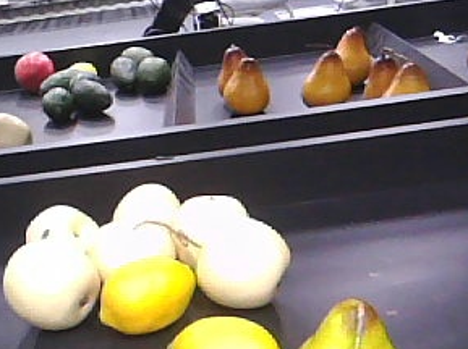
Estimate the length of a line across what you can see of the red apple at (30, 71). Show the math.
Actual span ≈ 8.0 cm
Edges: (19, 86), (44, 54)
Apparent span = √((44 − 19)² + (86 − 54)²) = 41 px
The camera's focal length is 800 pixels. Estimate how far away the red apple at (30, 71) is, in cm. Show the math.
Distance = focal length × actual span ÷ apparent span = 800 × 8.0 ÷ 41 = 156.1 cm
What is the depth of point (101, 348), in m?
0.693
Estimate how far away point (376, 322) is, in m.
0.533
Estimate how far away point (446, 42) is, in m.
1.571
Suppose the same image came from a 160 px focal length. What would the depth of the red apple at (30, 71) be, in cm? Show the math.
Distance = focal length × actual span ÷ apparent span = 160 × 8.0 ÷ 41 = 31.2 cm
